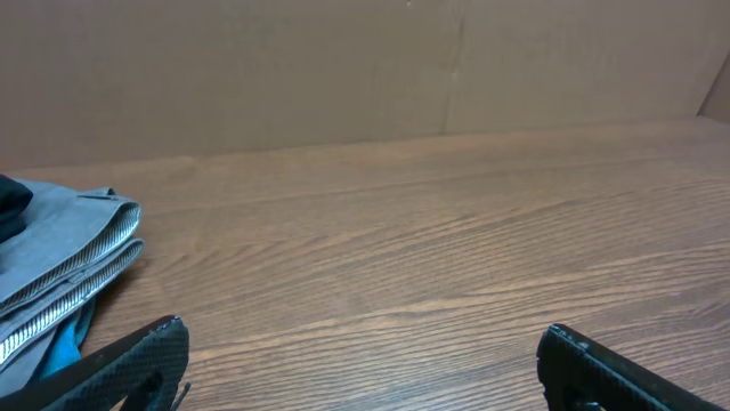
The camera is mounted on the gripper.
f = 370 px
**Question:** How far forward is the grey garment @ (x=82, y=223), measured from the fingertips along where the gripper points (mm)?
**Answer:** 183 millimetres

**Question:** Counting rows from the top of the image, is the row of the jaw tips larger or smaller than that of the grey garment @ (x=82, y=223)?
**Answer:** larger

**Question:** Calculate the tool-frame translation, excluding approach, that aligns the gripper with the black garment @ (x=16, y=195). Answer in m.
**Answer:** 0.267 metres to the left / 0.044 metres down

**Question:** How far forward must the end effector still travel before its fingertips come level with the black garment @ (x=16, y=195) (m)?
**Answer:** 0.184 metres

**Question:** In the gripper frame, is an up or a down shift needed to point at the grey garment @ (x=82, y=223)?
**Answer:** down

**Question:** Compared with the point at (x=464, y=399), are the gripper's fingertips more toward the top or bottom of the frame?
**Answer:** top

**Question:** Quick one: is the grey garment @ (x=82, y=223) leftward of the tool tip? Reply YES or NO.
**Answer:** YES

